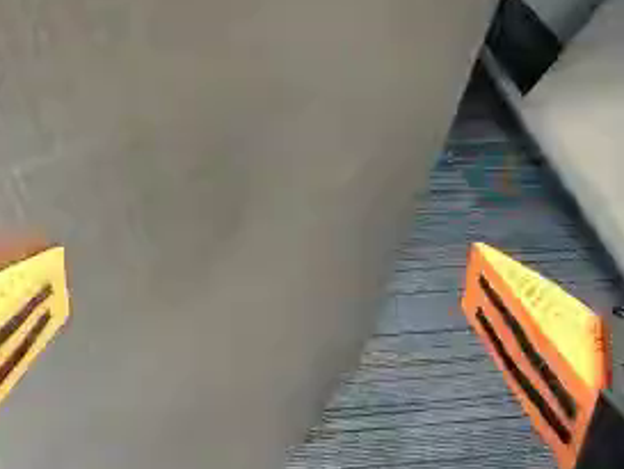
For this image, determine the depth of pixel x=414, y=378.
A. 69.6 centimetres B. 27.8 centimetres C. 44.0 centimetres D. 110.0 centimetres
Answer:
D.
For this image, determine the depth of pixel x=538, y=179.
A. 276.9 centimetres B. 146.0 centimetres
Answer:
B.
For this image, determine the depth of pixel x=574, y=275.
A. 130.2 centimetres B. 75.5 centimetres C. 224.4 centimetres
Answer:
A.
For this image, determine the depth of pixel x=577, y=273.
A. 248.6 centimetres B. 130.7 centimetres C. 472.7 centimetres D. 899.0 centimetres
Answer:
B.
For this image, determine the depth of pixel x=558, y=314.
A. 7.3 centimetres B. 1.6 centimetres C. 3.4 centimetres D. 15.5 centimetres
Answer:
D.
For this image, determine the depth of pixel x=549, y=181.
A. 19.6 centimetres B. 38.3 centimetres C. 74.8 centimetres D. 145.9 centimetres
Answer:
D.
